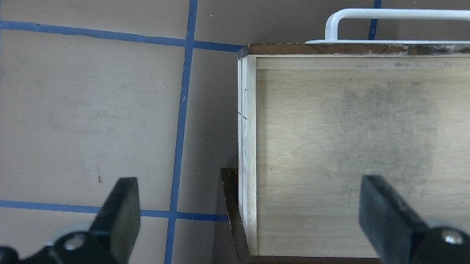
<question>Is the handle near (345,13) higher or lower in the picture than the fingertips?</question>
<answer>higher</answer>
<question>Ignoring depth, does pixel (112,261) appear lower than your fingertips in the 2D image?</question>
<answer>yes</answer>
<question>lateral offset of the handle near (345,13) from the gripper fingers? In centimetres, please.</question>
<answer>right 9.8</answer>
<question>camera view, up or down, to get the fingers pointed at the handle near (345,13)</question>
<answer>up</answer>
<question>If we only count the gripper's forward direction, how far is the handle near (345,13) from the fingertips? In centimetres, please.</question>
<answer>20.4</answer>
